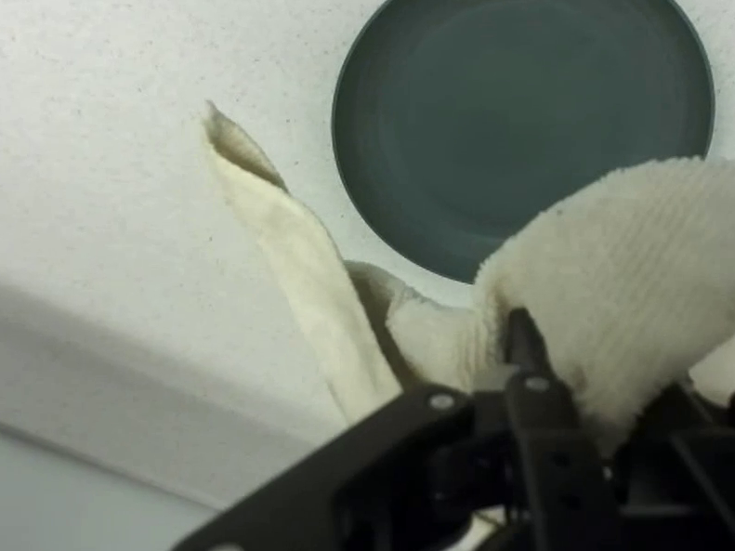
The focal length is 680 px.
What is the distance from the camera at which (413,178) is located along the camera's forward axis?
50.6cm

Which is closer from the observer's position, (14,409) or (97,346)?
(14,409)

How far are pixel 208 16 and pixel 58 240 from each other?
255 millimetres

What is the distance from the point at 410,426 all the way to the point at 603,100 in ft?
1.314

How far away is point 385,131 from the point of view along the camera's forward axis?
19.08 inches

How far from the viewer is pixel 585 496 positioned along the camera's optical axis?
88 millimetres

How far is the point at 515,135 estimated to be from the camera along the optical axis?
478mm

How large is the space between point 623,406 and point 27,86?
51.7cm

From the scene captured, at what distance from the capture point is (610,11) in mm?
417

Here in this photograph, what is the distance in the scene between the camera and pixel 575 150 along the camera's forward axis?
18.80 inches

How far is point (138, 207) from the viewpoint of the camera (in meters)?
0.571

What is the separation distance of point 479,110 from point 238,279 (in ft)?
0.854

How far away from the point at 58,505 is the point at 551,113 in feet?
1.643

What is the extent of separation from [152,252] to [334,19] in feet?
0.861

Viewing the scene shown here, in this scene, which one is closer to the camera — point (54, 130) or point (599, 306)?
point (599, 306)

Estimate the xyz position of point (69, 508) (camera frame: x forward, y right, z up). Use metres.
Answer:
(0.588, -0.244, -0.192)

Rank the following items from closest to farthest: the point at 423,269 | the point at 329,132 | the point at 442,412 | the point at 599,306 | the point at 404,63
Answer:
1. the point at 442,412
2. the point at 599,306
3. the point at 404,63
4. the point at 329,132
5. the point at 423,269

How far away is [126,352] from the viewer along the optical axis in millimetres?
680

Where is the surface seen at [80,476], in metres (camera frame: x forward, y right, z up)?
(0.607, -0.243, -0.171)

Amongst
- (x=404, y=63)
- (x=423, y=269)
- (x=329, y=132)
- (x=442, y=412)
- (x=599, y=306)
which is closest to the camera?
(x=442, y=412)

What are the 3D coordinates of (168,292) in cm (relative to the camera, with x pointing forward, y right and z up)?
(62.4, -17.5, -1.5)

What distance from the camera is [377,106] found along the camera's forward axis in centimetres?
47.2

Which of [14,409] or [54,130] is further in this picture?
[14,409]
